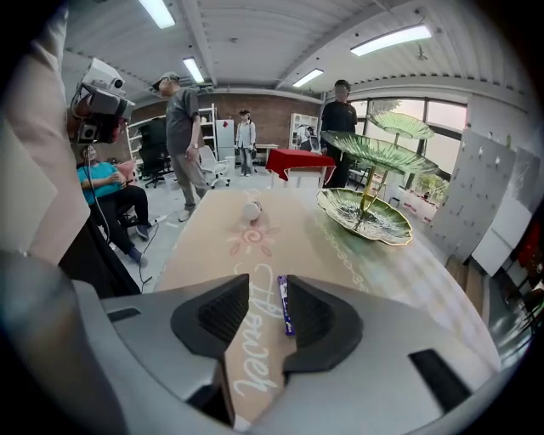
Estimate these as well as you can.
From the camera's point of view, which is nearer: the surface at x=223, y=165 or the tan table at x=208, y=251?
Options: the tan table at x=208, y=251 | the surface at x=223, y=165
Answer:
the tan table at x=208, y=251
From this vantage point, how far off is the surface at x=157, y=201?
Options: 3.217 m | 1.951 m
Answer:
1.951 m
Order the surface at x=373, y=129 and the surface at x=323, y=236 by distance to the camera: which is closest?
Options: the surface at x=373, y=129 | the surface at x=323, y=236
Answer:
the surface at x=323, y=236
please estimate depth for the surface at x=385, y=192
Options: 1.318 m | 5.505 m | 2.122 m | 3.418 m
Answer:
2.122 m
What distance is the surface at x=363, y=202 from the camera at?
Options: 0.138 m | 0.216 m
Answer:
0.216 m
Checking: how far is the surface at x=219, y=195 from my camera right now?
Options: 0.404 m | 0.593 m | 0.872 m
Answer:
0.404 m
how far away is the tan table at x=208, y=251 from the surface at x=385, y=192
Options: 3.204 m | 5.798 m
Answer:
3.204 m
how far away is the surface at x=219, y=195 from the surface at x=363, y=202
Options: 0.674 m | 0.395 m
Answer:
0.395 m
